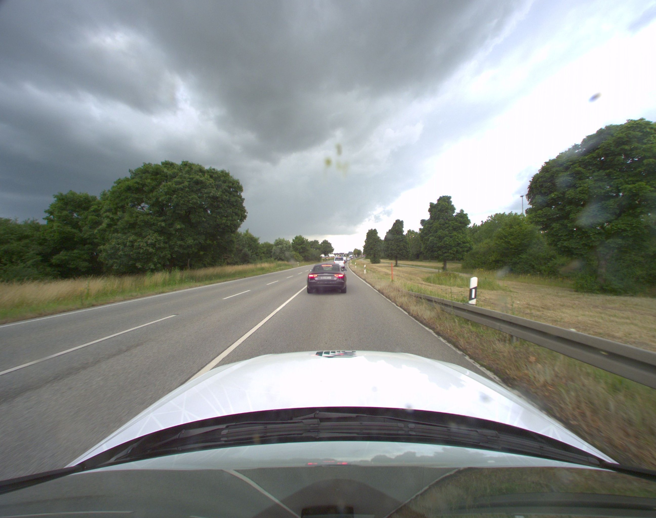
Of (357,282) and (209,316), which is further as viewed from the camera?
(357,282)

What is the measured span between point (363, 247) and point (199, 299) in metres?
65.9

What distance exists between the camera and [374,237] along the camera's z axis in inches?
2840

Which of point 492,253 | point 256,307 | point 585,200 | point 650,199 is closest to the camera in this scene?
point 256,307

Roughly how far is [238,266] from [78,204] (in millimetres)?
17762

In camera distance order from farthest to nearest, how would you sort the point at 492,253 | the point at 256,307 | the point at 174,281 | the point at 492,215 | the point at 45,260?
1. the point at 492,215
2. the point at 492,253
3. the point at 45,260
4. the point at 174,281
5. the point at 256,307

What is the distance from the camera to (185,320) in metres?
6.42

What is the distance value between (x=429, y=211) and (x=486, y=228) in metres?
19.6

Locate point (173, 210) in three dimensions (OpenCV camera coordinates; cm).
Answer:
(-1190, -352, 1838)

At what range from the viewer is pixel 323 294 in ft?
36.1

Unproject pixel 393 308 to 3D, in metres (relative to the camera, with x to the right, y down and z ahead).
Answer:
(1.87, 1.55, 7.51)

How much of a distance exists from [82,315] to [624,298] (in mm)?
24557

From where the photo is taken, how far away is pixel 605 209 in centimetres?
1355

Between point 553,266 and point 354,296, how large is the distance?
3106 cm

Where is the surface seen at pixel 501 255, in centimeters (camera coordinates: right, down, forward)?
(2514, -32, 3640)

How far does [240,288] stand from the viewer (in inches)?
546

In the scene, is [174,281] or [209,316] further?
[174,281]

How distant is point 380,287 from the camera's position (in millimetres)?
12439

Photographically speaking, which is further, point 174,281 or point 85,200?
point 85,200

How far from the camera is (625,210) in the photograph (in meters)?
15.6

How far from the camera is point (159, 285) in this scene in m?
15.9

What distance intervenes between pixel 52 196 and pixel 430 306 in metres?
34.9

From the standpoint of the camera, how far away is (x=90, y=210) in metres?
24.6
